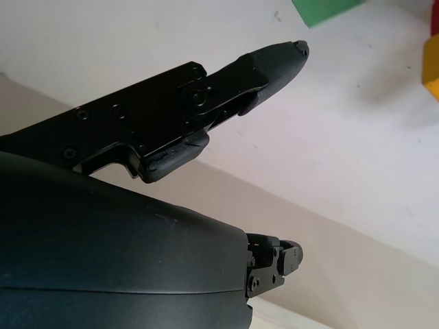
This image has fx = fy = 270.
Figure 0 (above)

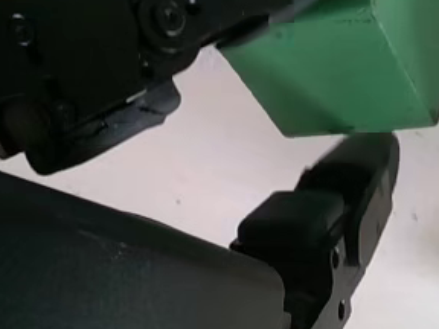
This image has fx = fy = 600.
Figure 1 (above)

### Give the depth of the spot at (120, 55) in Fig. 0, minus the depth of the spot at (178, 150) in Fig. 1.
128 millimetres

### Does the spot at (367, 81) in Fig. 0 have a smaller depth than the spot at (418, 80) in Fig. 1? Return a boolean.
false

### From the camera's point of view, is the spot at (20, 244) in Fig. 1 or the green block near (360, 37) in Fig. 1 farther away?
the green block near (360, 37) in Fig. 1

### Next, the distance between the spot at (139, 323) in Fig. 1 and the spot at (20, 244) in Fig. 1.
around 19 millimetres

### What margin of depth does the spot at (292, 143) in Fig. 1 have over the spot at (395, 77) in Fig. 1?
around 138 millimetres

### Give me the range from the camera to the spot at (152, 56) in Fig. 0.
around 426 millimetres

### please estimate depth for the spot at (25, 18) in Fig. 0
around 467 millimetres

